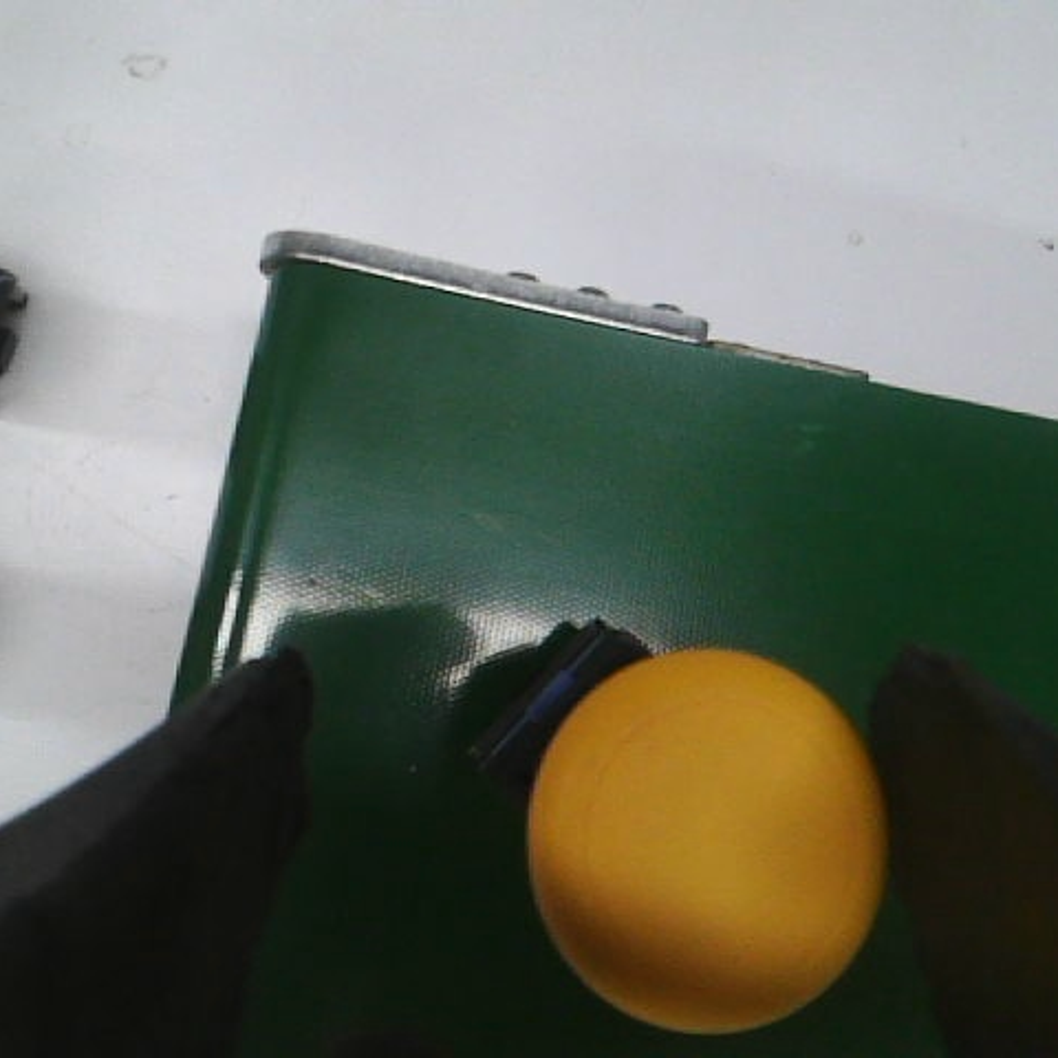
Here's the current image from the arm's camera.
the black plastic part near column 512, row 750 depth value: 0.164 meters.
